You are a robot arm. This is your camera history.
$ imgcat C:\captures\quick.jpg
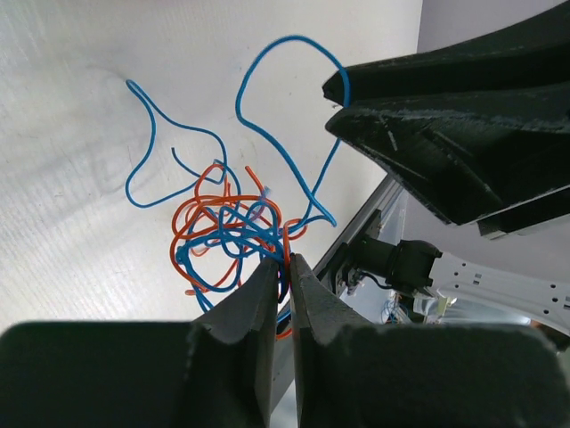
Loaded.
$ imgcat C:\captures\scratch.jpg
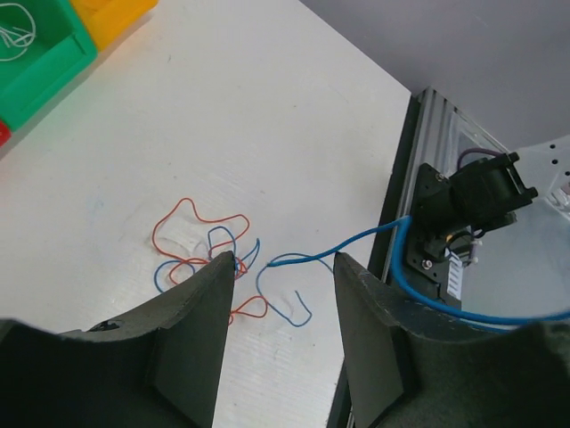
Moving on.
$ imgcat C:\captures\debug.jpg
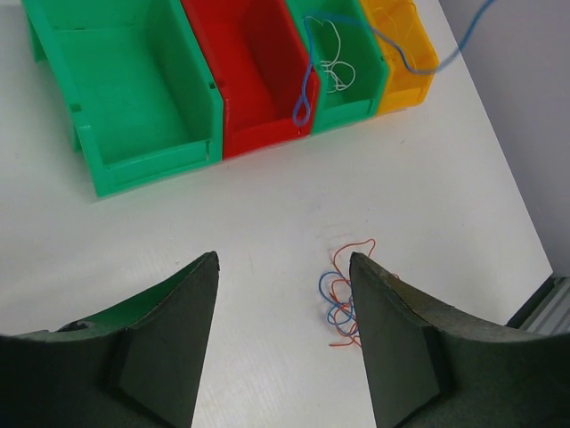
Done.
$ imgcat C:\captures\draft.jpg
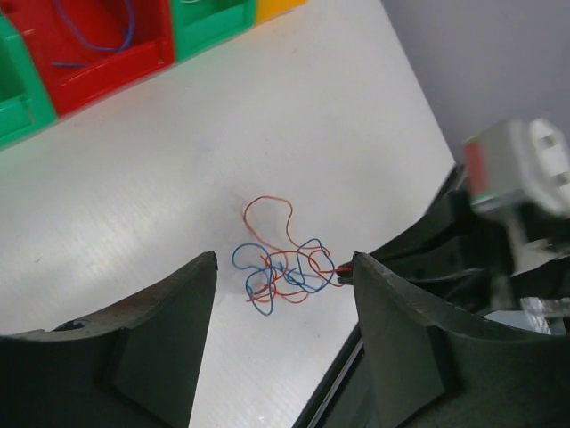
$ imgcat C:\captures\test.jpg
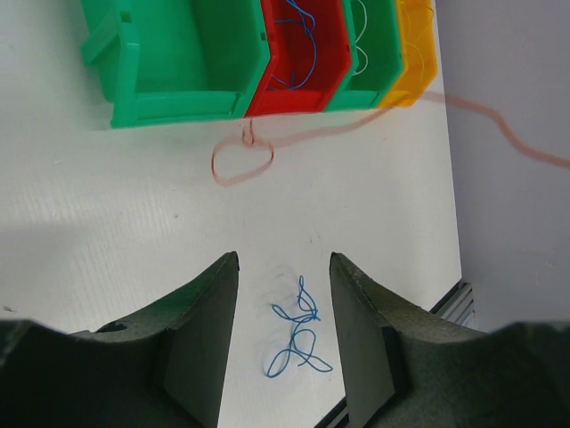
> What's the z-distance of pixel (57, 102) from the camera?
24.6 cm
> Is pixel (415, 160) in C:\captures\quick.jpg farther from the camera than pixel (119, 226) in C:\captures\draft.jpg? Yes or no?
no
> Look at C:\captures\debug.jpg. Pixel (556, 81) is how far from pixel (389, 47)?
35.1 cm
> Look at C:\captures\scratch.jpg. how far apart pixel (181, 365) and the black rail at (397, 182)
51.8 cm
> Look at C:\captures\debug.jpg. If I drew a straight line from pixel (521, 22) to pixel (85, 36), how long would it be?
73.5 cm
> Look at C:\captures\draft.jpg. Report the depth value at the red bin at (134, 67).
29.6 cm
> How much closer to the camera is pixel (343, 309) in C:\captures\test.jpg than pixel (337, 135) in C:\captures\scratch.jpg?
40.4 cm
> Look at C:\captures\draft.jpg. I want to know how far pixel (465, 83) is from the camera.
68.2 cm
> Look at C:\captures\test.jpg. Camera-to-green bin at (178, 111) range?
27.3 cm
